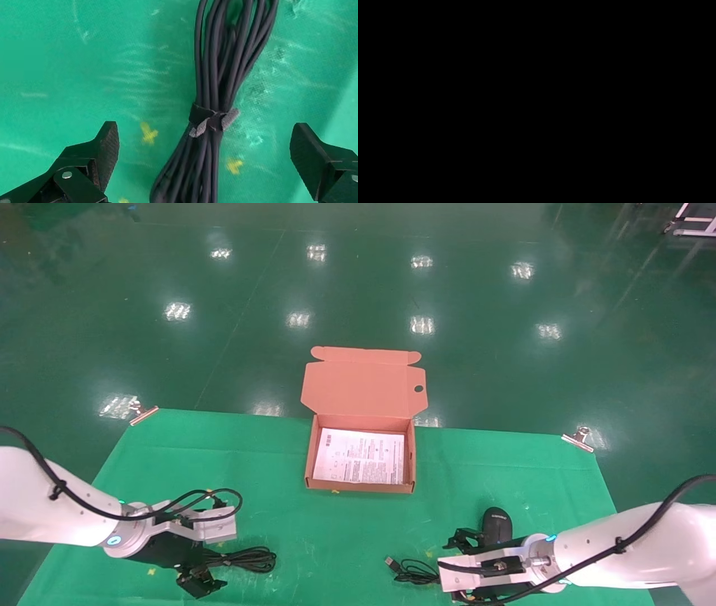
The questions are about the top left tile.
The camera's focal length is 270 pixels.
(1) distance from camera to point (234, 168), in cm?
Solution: 19.3 centimetres
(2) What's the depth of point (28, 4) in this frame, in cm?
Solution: 18.7 centimetres
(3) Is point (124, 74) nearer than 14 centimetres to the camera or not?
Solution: no
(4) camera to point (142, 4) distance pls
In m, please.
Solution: 0.180 metres
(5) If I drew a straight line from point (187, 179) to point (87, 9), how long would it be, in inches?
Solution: 5.1 inches
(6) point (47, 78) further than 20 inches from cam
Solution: no
